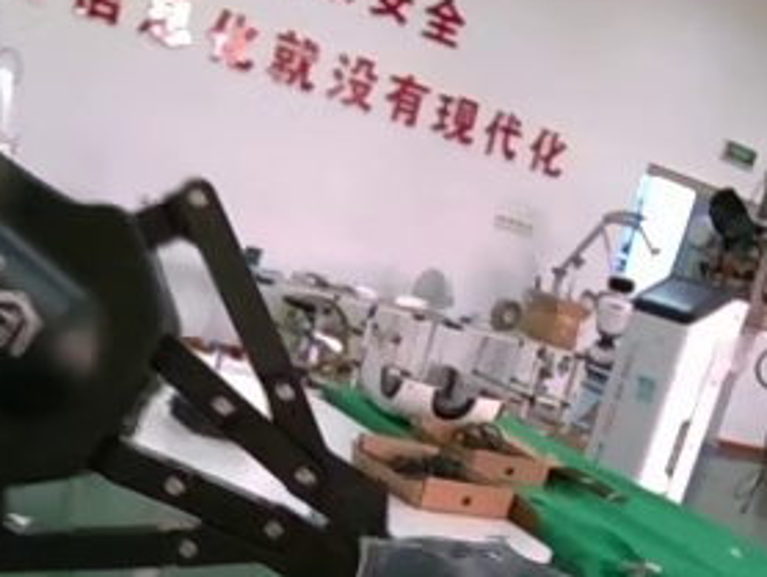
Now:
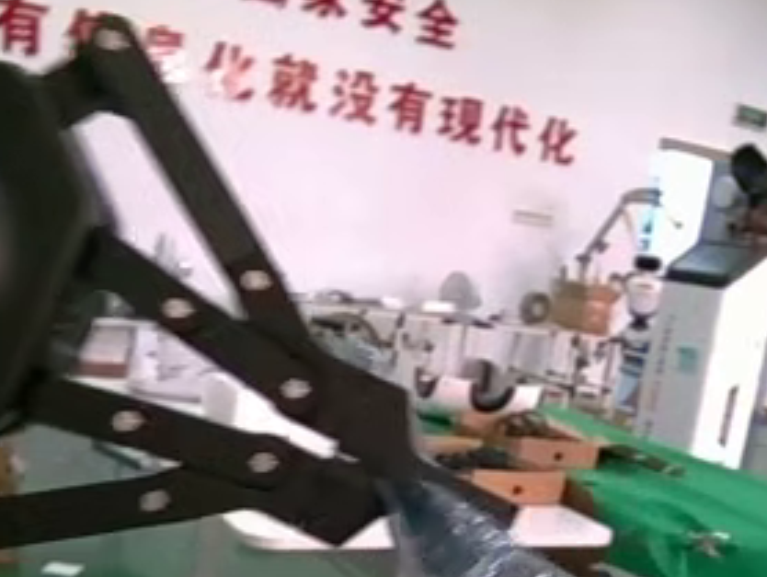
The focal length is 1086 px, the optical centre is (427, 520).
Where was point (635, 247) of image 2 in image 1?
[611, 266]
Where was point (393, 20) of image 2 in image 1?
[400, 12]
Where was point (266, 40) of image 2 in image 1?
[272, 14]
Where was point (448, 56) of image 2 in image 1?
[450, 54]
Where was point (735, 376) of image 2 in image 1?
[688, 411]
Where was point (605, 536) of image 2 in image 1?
[545, 555]
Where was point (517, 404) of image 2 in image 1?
[476, 415]
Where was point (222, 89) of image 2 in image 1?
[222, 55]
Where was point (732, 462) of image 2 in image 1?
[675, 494]
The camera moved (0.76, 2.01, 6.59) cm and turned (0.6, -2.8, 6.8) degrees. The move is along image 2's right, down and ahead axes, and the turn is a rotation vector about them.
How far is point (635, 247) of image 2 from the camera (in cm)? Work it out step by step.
Match in image 1: (611, 266)
Lens distortion: small
Corrected for the turn = (611, 266) rotated by (-0.6, 2.8, -6.8) degrees = (634, 252)
Parallax in y = 252 - 247 = 5 px, too small to triangulate
Estimated depth ≈ 717.6 cm
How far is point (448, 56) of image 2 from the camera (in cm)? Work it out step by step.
Match in image 1: (450, 54)
Lens distortion: small
Corrected for the turn = (450, 54) rotated by (-0.6, 2.8, -6.8) degrees = (448, 64)
Parallax in y = 64 - 56 = 8 px, too small to triangulate
Estimated depth ≈ 643.1 cm
